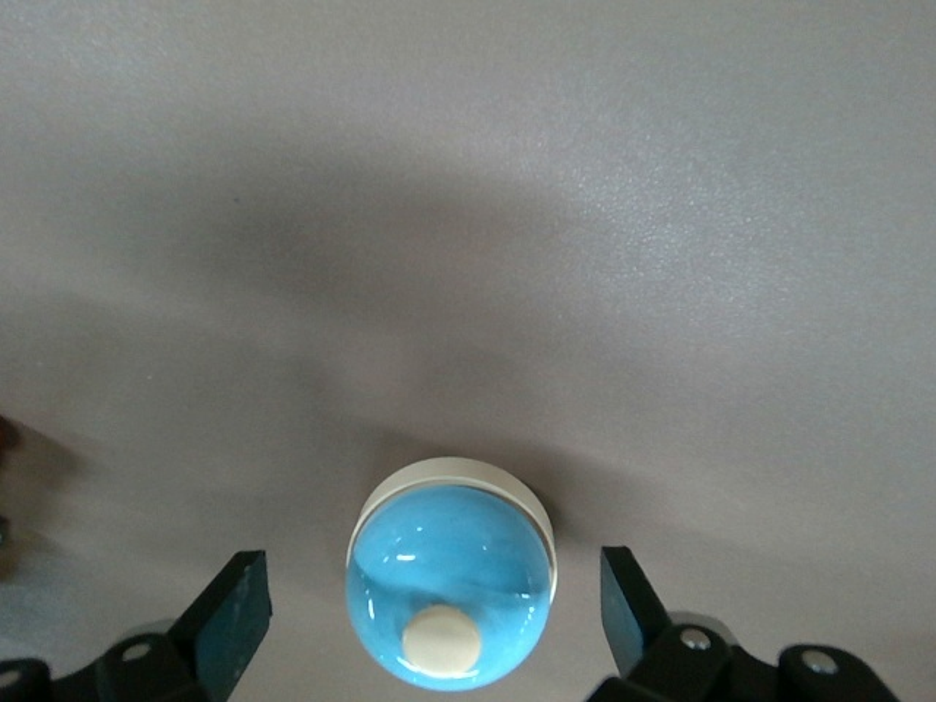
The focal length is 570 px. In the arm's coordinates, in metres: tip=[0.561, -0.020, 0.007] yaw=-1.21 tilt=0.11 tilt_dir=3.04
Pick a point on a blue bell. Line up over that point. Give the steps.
Blue bell: at (451, 569)
Going straight down, the gripper lands at: (434, 559)
Offset right in the image: about 0.007 m
Offset up in the image: about 0.009 m
Image right, in the arm's axes = (cos(yaw), sin(yaw)) = (cos(-1.21), sin(-1.21)) = (0.353, -0.936)
Image up, in the arm's axes = (-sin(yaw), cos(yaw)) = (0.936, 0.353)
Move = offset right * image right + offset up * image up = 0.007 * (0.353, -0.936) + 0.009 * (0.936, 0.353) = (0.011, -0.003) m
Goal = tip + move = (0.561, -0.020) + (0.011, -0.003) = (0.572, -0.023) m
Length of the move = sqrt(0.011^2 + (-0.003)^2) = 0.011 m
Lined up before the move (within 0.02 m)? 0.011 < 0.02, so yes
